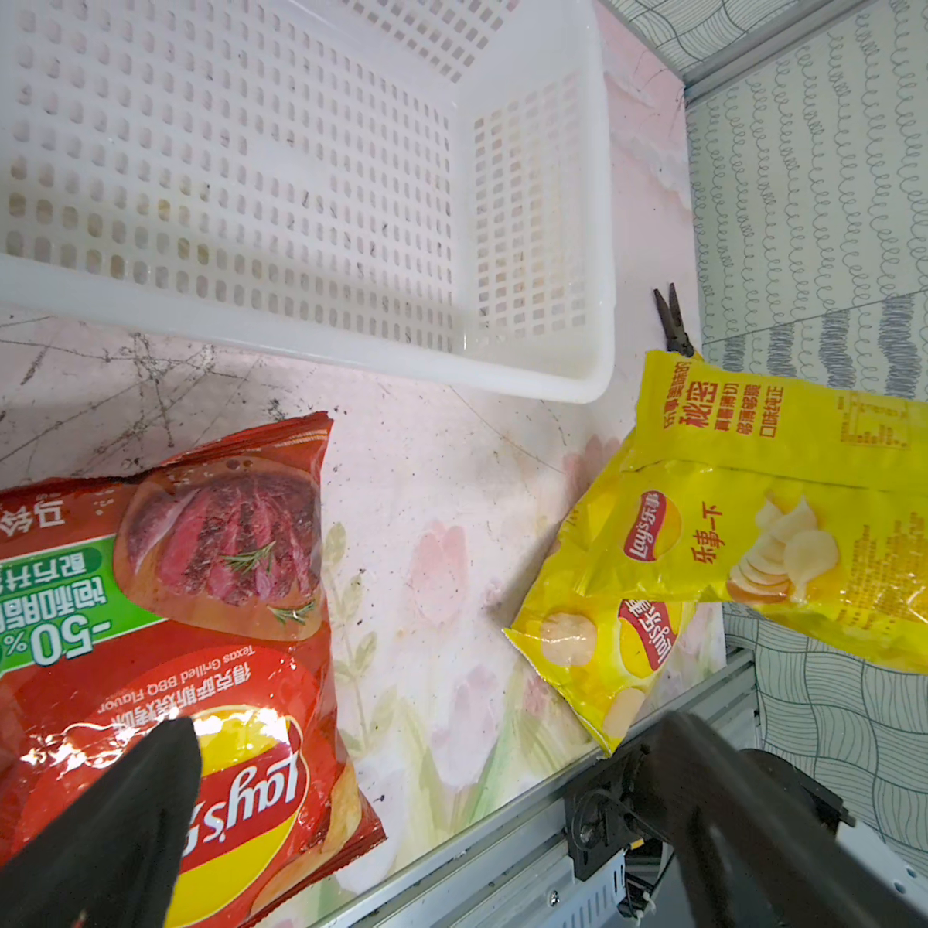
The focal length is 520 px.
> Tell me how much farther the gripper must advance to line up with the red chip bag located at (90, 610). Tell me briefly.
0.075 metres ahead.
> Which direction and how far sideways to align the fingertips with the red chip bag? Tell me briefly.
Around 0.117 metres left.
